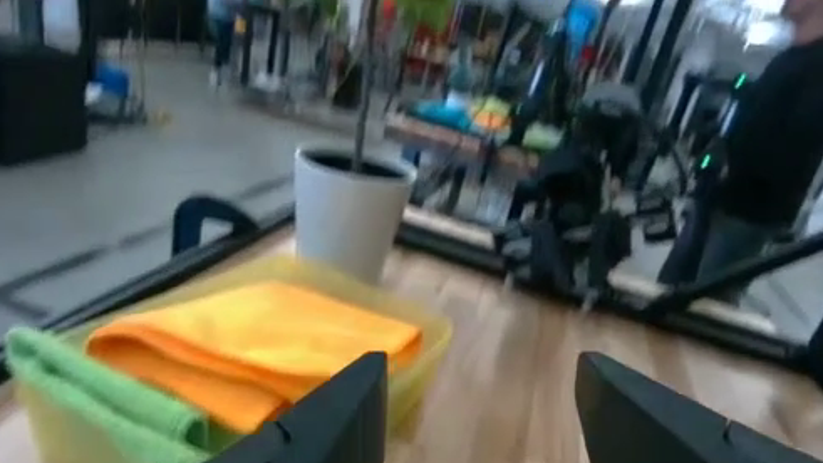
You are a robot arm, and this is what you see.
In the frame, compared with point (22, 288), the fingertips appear lower.
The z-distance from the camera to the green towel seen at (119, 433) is 0.251m.
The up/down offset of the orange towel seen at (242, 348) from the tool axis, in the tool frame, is 0.088m down.
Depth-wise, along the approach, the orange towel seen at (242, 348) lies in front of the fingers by 0.190m.
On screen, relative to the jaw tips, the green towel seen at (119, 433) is lower.
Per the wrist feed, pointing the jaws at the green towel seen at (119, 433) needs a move down.
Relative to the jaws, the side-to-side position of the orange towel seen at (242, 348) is 0.128m to the left.
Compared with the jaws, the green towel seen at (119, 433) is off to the left.
